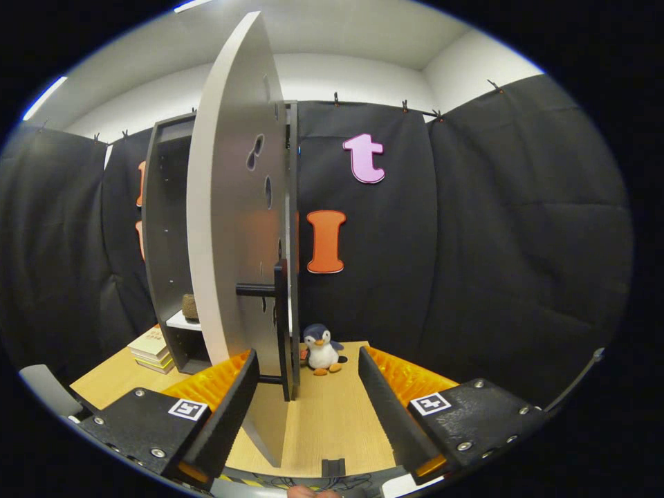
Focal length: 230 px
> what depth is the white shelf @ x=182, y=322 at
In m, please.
0.459 meters.
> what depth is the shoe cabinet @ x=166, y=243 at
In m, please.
0.487 meters.
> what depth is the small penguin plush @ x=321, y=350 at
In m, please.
0.690 meters.
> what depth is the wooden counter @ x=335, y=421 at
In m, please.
0.446 meters.
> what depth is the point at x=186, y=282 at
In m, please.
0.595 meters.
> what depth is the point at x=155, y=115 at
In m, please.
0.772 meters.
